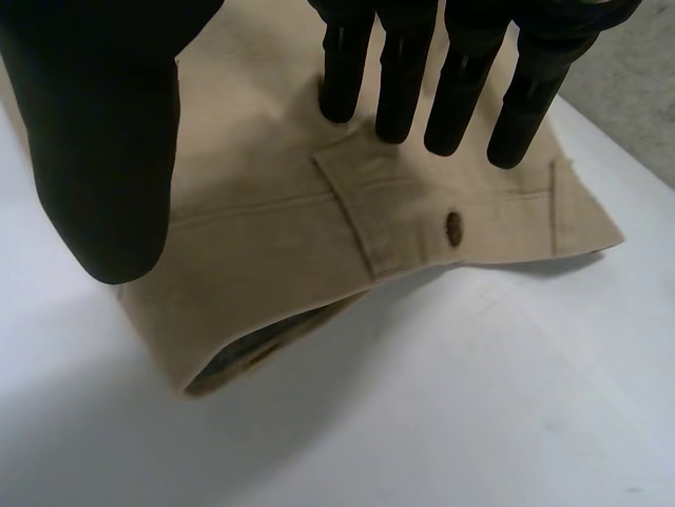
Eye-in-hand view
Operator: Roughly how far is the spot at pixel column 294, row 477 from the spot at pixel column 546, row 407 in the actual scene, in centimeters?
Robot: 12.8 centimeters
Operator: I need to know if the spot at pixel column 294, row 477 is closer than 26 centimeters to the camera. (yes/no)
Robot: yes
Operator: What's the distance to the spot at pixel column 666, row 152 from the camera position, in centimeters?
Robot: 59.2 centimeters
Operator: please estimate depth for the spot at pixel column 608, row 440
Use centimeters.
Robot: 19.4 centimeters
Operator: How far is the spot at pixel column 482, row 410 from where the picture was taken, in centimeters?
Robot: 17.3 centimeters
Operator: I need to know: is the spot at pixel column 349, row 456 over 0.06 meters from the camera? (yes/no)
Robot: yes
